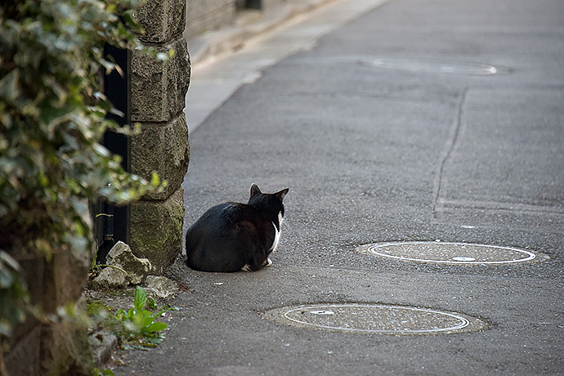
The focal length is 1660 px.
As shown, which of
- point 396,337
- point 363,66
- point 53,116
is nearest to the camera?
point 53,116

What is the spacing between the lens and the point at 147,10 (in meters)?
10.2

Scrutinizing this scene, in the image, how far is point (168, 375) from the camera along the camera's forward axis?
26.5 feet

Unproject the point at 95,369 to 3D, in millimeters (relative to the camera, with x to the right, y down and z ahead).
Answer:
(-851, 828, 7574)

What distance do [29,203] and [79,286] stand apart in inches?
53.4

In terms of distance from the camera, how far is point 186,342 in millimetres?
8969

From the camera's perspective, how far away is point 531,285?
11.6m

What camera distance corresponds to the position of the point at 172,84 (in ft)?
35.6

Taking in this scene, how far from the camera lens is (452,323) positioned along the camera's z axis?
9.98 meters

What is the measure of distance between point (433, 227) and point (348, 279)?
10.8ft

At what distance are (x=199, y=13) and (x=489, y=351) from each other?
2579cm

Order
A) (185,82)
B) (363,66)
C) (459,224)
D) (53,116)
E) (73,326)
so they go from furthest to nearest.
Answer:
(363,66), (459,224), (185,82), (73,326), (53,116)

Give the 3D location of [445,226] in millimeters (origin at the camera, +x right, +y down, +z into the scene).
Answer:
(1452, 346, 14805)

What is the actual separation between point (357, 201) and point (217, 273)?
16.9ft

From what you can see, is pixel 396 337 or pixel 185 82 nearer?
pixel 396 337

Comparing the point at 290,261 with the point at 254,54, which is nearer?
the point at 290,261

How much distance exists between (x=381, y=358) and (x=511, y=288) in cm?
292

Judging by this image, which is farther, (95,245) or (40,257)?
(95,245)

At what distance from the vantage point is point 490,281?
38.5 feet

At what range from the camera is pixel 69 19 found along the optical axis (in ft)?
17.1

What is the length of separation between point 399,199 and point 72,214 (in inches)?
427

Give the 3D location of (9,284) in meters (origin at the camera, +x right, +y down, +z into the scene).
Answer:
(-0.82, 0.29, 4.99)

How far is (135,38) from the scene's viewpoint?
401 inches
